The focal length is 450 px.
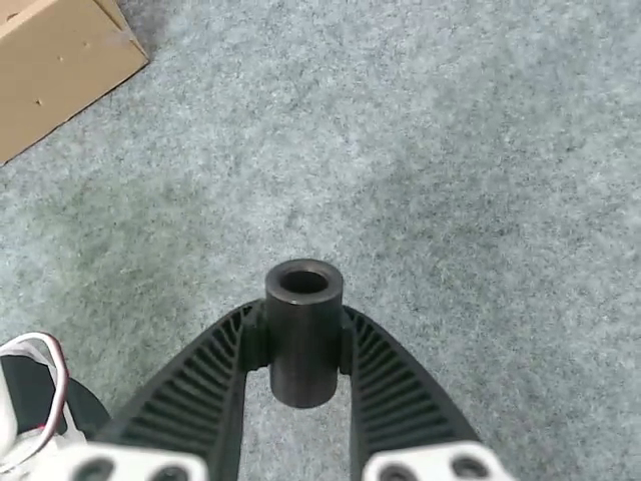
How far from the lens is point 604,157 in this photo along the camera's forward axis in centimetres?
22.9

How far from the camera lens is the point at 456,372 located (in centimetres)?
21.5

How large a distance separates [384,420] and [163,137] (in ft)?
0.798

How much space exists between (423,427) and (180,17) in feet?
1.008

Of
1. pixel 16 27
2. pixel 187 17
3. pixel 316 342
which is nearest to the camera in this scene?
pixel 316 342

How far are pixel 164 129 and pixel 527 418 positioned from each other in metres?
0.254

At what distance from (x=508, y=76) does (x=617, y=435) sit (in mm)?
185

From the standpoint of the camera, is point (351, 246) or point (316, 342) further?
point (351, 246)

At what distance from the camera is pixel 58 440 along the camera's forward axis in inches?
7.26

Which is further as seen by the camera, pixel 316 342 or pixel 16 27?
pixel 16 27

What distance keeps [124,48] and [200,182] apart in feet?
0.310

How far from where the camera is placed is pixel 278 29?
0.285m

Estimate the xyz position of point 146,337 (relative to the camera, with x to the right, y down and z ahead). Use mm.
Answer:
(-100, 53, 248)

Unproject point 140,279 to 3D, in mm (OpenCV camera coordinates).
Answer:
(-107, 22, 257)

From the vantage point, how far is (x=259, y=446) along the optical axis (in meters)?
0.223

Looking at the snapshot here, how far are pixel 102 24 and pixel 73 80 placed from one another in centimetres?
4.4

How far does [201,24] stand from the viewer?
11.69 inches

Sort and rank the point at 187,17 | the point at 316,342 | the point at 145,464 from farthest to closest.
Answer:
1. the point at 187,17
2. the point at 316,342
3. the point at 145,464

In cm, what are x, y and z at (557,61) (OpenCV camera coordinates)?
(12.3, -9.7, 24.6)

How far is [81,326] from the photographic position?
0.256m

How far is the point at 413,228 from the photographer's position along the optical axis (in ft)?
0.775

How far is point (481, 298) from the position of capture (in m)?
0.222

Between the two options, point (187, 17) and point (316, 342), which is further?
point (187, 17)
